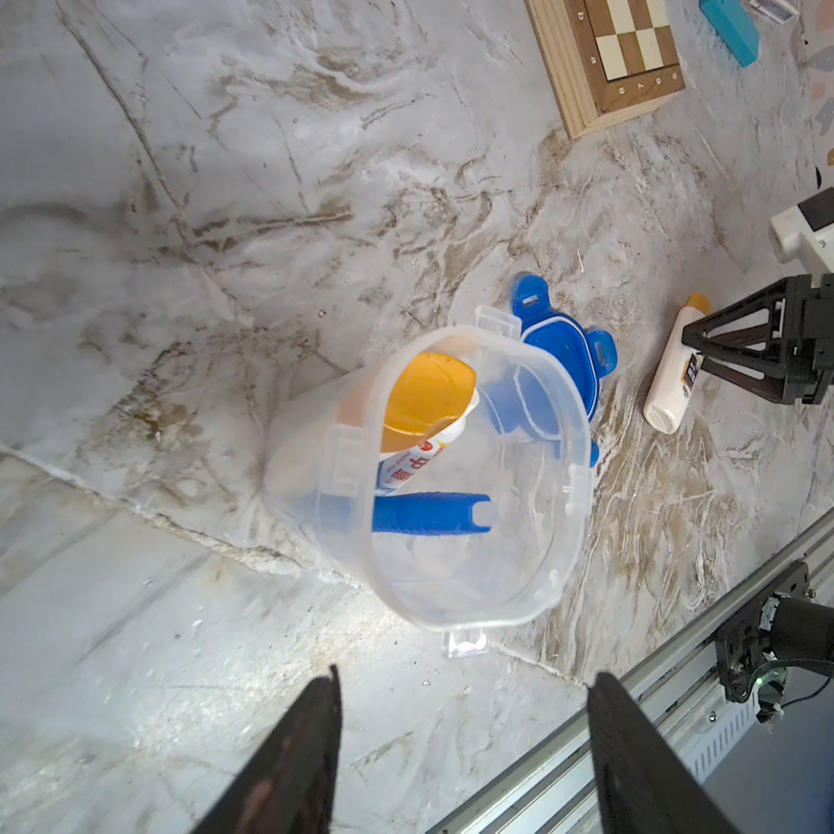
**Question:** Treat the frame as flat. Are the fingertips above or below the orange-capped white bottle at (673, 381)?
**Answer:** below

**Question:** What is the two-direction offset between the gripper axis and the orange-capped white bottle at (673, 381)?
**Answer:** 17.0 cm to the right, 5.0 cm down

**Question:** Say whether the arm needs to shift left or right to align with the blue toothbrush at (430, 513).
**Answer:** left

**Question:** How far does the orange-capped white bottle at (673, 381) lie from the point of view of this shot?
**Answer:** about 38.6 cm

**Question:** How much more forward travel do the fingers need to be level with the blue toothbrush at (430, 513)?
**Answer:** about 7.5 cm

